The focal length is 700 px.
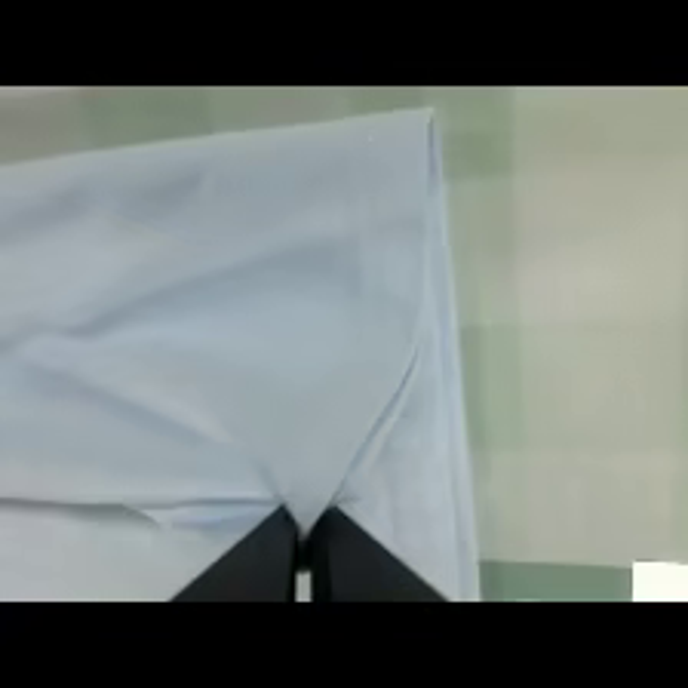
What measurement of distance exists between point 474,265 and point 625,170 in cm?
4.4

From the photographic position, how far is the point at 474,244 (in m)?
0.196

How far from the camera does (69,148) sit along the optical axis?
0.214 m

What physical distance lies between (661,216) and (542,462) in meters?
0.079

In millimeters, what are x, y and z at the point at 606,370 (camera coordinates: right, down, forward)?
(88, -3, 201)

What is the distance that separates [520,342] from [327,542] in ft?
0.283

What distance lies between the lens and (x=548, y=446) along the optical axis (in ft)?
0.705

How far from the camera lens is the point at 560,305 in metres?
0.197

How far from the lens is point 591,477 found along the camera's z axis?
0.215 m

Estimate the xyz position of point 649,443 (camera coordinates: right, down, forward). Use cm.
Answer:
(10.2, 1.8, 20.6)

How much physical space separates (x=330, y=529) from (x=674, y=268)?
11.3 centimetres

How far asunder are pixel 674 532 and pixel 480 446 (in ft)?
0.205

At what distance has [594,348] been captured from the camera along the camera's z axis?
19.9cm

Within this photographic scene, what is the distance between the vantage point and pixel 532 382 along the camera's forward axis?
208 mm

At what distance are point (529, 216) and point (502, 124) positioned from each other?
0.082 feet

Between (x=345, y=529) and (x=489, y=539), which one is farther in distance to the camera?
(x=489, y=539)

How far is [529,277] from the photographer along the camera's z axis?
0.642 feet

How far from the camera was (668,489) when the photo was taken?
21.0cm

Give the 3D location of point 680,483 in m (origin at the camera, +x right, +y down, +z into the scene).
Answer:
(0.112, 0.030, 0.208)
